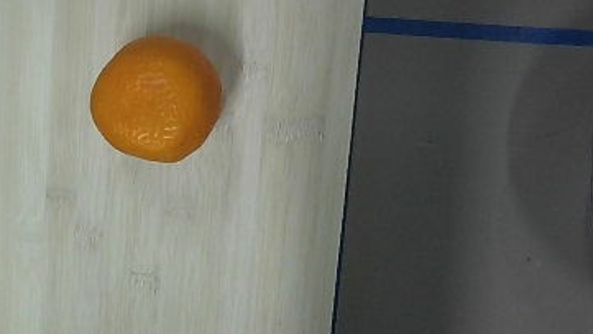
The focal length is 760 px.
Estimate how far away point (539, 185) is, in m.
0.489
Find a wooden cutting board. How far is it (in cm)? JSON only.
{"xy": [194, 265], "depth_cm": 48.8}
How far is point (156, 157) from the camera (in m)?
0.415
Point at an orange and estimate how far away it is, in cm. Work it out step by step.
Location: (156, 92)
Edges: (130, 153), (185, 42)
Apparent span = √((185 − 130)² + (153 − 42)²) = 124 px
Physical span ≈ 6.8 cm
Depth = focal length × physical span ÷ apparent span = 760 × 6.8 ÷ 124 = 41.7 cm
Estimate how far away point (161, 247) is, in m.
0.486
